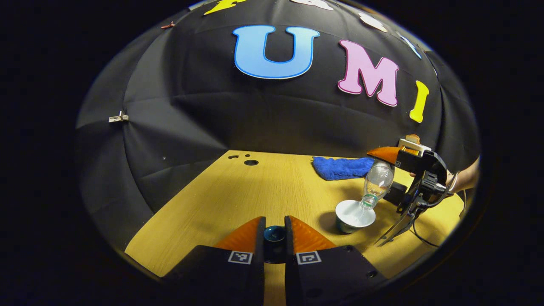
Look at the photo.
Give me the range from the camera to point <274, 69>. In centimetres, please. Just the number.
Answer: 38.4
I'd like to know the distance between point <383, 127> and point <345, 171>. In centimetres, please. Just the number.
Answer: 36.5
How far into the scene is point <382, 117>, counting from the camera, in centimetres? Just the number.
Answer: 44.6
From where the camera stands, is point <383, 127> or point <294, 55> closer?
Answer: point <294, 55>
Which one is less deep in the scene, point <345, 171> or point <284, 196>?
Answer: point <284, 196>
